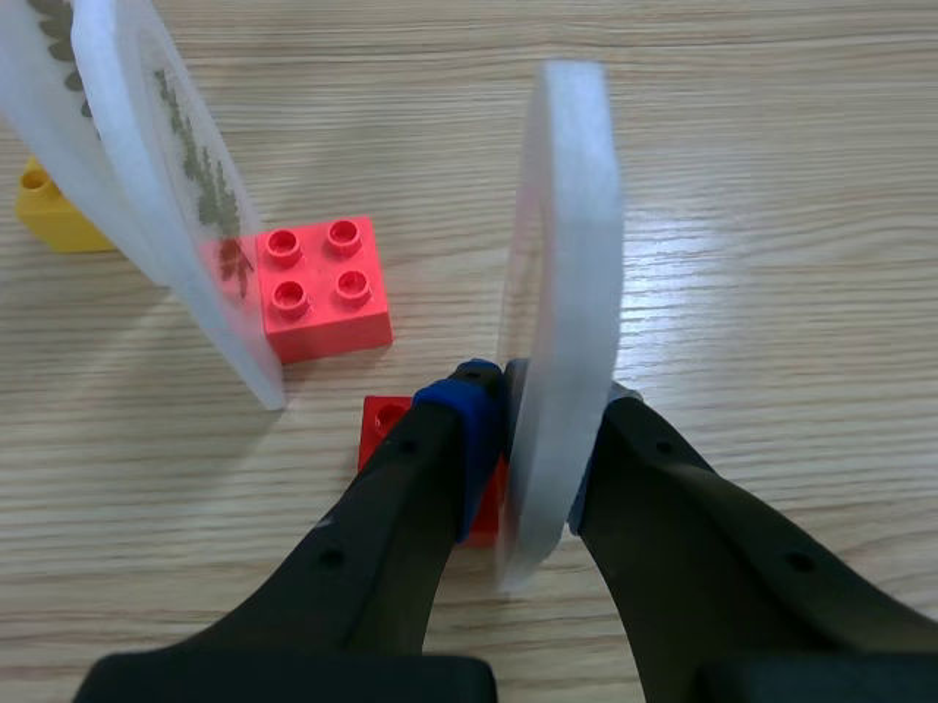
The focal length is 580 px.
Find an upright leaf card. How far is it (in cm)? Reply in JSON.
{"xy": [564, 249], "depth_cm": 8.3}
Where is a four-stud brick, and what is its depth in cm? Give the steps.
Position in the image: (324, 286)
Edges: (303, 225), (327, 357)
Apparent size = √((327 - 303)² + (357 - 225)²) = 134 px
Real size ≈ 3.6 cm
Distance from the camera = focal length × real size / apparent size = 580 × 3.6 / 134 = 15.6 cm
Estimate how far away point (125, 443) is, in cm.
15.4
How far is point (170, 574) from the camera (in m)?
0.141
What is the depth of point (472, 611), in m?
0.141
